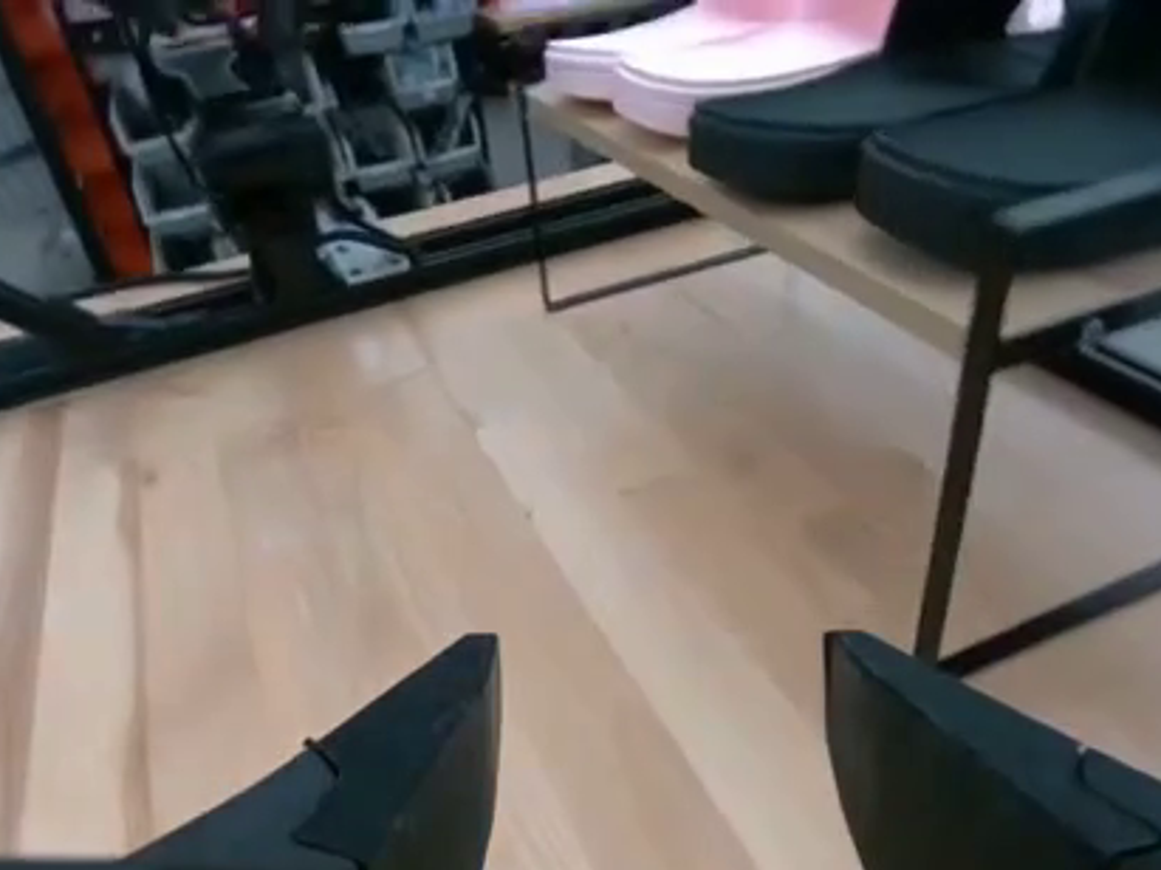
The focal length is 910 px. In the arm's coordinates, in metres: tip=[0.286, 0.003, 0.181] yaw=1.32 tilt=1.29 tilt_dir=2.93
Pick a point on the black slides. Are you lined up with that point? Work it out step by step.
Black slides: at (1077, 131)
Spot straight below the gripper: below the image
Gap right in the image ≈ 0.152 m
Gap up in the image ≈ 0.232 m
Image right, in the arm's axes = (cos(yaw), sin(yaw)) = (cos(1.32), sin(1.32)) = (0.248, 0.969)
Image up, in the arm's axes = (-sin(yaw), cos(yaw)) = (-0.969, 0.248)
Move = gap right * image right + gap up * image up = 0.152 * (0.248, 0.969) + 0.232 * (-0.969, 0.248) = (-0.187, 0.205) m
New position = tip + move = (0.286, 0.003) + (-0.187, 0.205) = (0.099, 0.208) m
Length of the move = sqrt((-0.187)^2 + 0.205^2) = 0.277 m
Lined up (within 0.02 m)? 0.277 >= 0.02, so no
